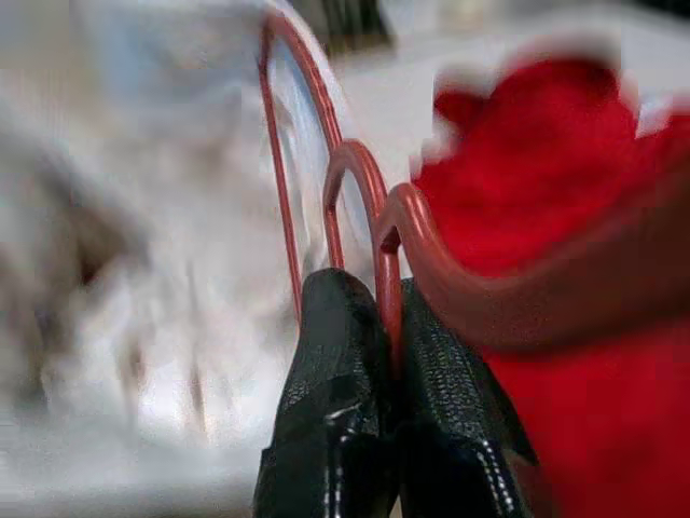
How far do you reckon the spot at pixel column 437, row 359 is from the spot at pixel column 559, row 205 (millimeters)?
250 mm.
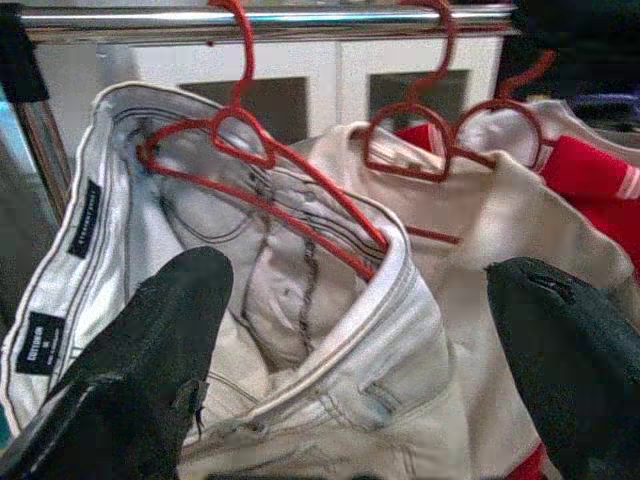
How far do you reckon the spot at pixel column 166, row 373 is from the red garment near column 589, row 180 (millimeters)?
331 mm.
